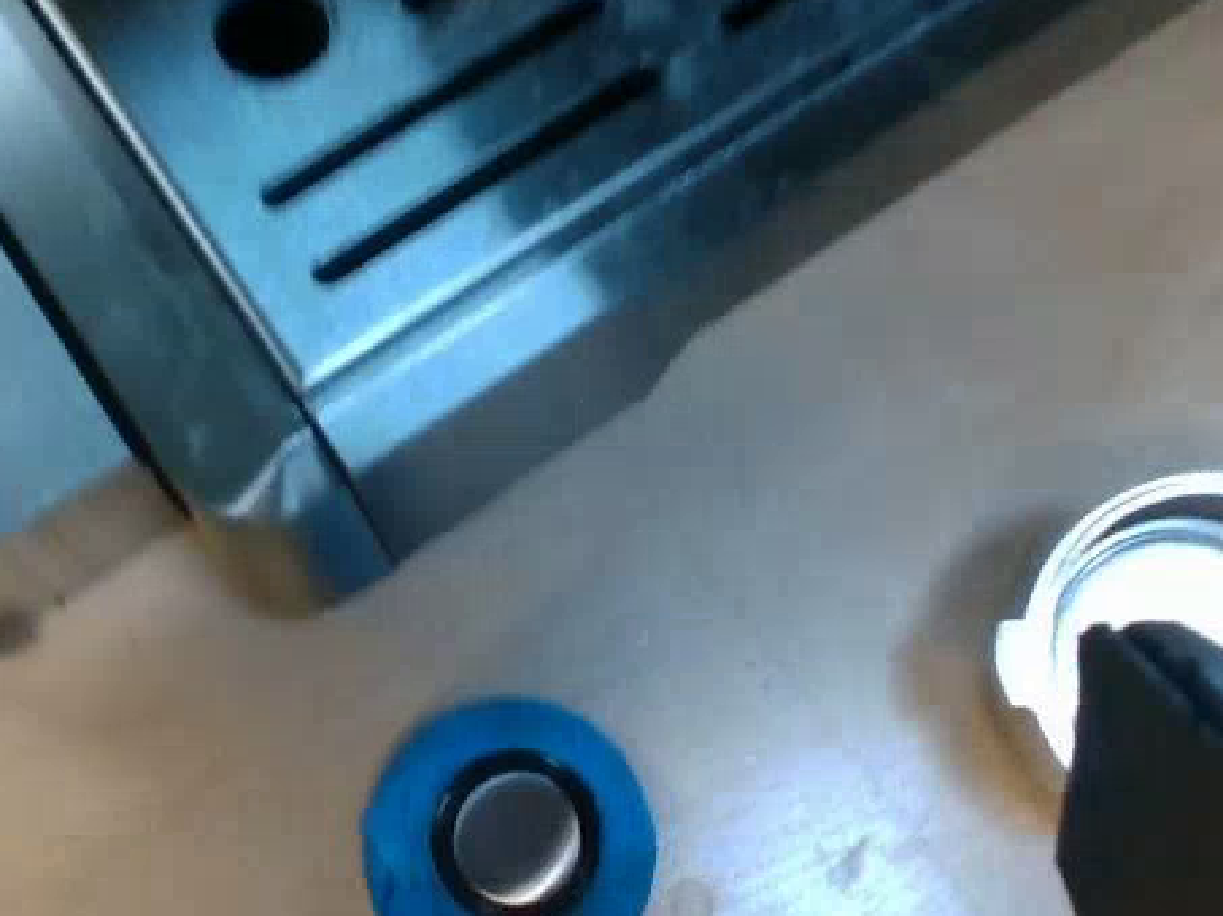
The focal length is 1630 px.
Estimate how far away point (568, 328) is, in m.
0.262
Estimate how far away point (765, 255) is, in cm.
28.0
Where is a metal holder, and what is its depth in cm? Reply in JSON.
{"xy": [1170, 576], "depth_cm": 28.4}
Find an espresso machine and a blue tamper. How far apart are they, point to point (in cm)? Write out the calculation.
Espresso machine: pixel (484, 117), depth: about 26.5 cm
Blue tamper: pixel (508, 841), depth: about 27.9 cm
Gap in the image plane: about 12.1 cm
Depth gap = 27.9 - 26.5 = 1.4 cm
Total distance = sqrt(gap in the image plane^2 + depth gap^2) = sqrt(12.1^2 + 1.4^2) = 12.2 cm
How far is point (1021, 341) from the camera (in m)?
0.317
